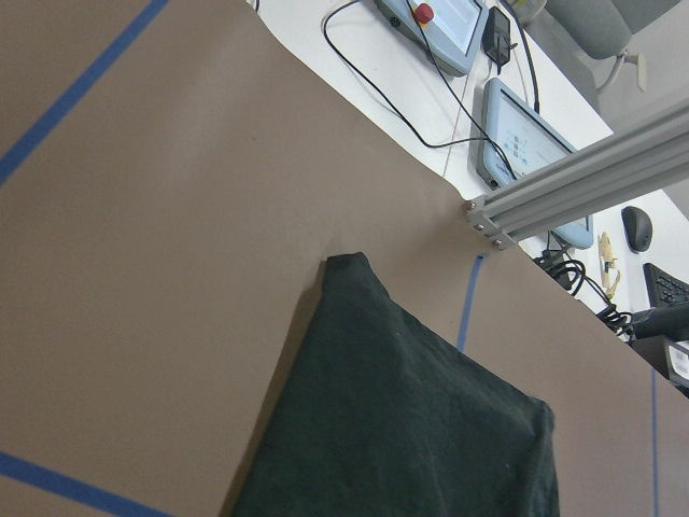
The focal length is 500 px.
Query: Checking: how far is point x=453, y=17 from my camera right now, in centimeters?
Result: 86.2 cm.
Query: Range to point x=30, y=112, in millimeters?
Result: 322 mm.
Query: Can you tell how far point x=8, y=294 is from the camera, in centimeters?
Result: 28.5 cm.
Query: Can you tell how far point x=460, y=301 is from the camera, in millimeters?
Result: 526 mm.
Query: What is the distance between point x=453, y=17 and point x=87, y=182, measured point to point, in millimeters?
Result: 739 mm.
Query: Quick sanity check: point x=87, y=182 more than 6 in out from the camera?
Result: Yep.
